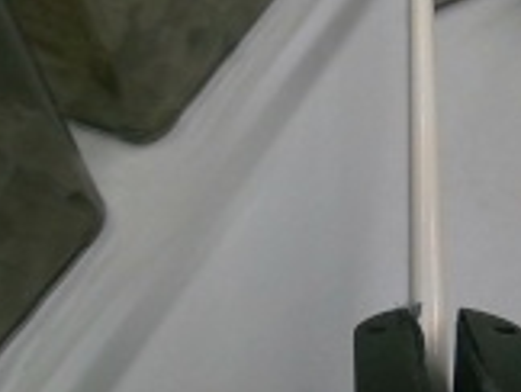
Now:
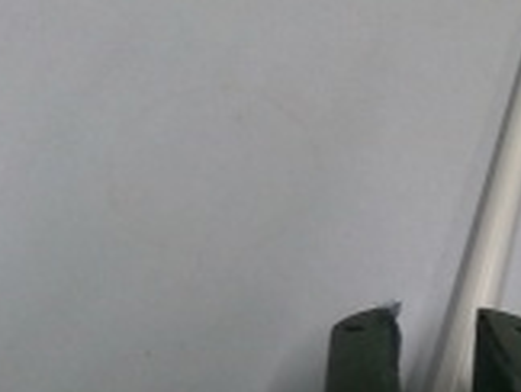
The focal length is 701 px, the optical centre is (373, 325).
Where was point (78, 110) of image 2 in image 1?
[372, 200]
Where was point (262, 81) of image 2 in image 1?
[497, 178]
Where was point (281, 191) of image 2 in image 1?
[520, 256]
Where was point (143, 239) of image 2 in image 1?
hidden
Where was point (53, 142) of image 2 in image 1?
[358, 222]
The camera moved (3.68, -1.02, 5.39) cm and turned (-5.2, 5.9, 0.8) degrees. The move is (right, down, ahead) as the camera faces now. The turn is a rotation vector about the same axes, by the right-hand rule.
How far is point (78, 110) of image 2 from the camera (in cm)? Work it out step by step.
Match in image 1: (372, 200)
Lens distortion: small
Without the rotation = (372, 200) rotated by (5.2, -5.9, -0.8) degrees = (296, 133)
Disparity in x = 296 - 78 = 218 px
Pixels from centre = 296 - 373 = -77 px
Depth = (focal length * move right - pixels from centre * move ahead) / disparity = (701 * 3.68 - (-77) * 5.39) / 218 = (2579.68 - (-415.03)) / 218 = 2994.71 / 218 = 13.7 cm
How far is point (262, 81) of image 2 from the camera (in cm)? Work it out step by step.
Match in image 1: (497, 178)
Lens distortion: small
Without the rotation = (497, 178) rotated by (5.2, -5.9, -0.8) degrees = (423, 111)
Disparity in x = 423 - 262 = 161 px
Pixels from centre = 423 - 373 = 50 px
Depth = (focal length * move right - pixels from centre * move ahead) / disparity = (701 * 3.68 - 50 * 5.39) / 161 = (2579.68 - 269.5) / 161 = 2310.18 / 161 = 14.3 cm
